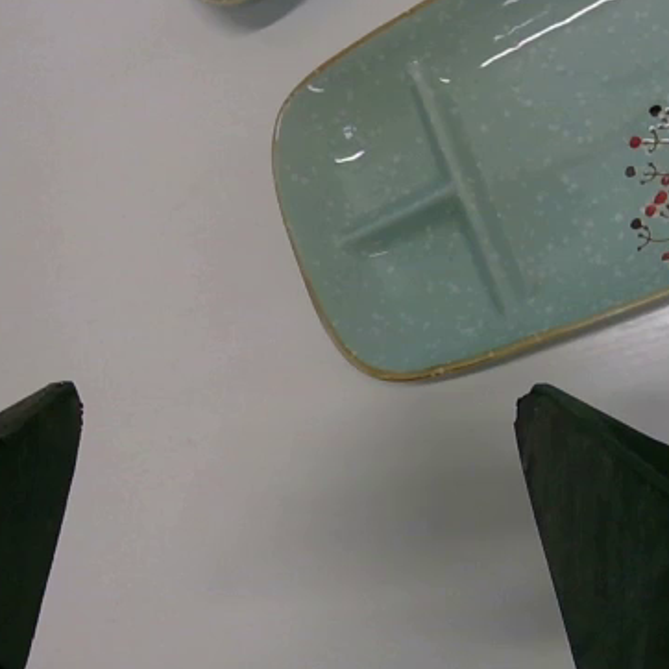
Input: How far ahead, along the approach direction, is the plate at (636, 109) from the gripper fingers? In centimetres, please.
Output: 13.4 cm.
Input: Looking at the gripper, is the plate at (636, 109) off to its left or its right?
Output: Right.
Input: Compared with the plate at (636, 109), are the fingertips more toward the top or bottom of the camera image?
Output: Bottom.
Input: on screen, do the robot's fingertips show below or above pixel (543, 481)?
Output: Above.
